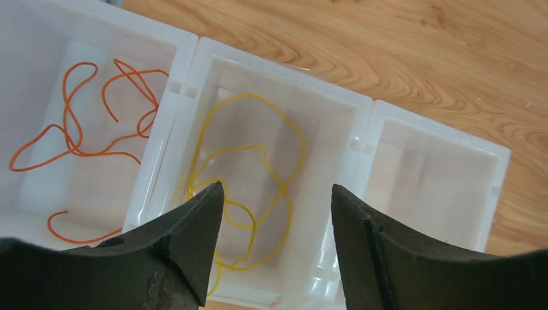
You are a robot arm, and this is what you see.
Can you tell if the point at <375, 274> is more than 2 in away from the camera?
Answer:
Yes.
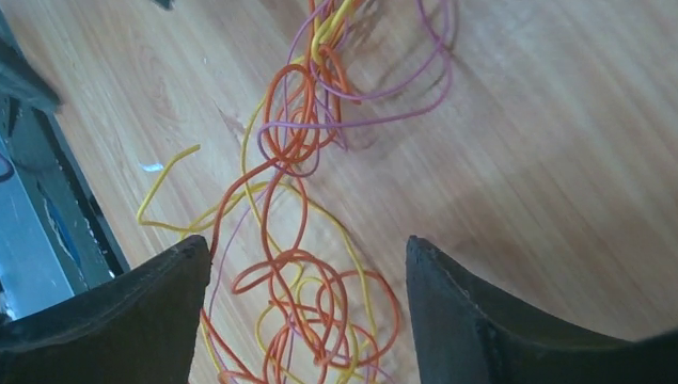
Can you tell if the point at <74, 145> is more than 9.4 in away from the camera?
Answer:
Yes.
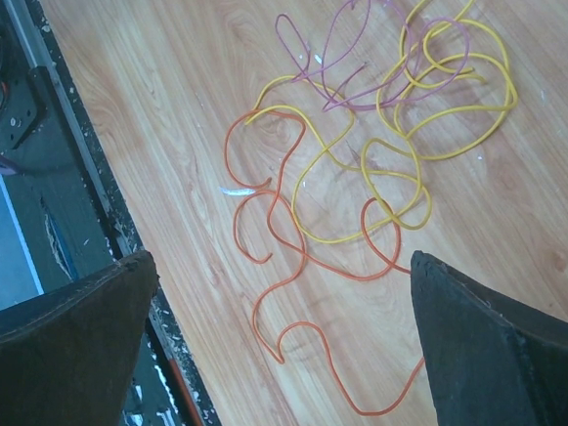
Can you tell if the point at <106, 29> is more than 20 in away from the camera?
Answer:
No.
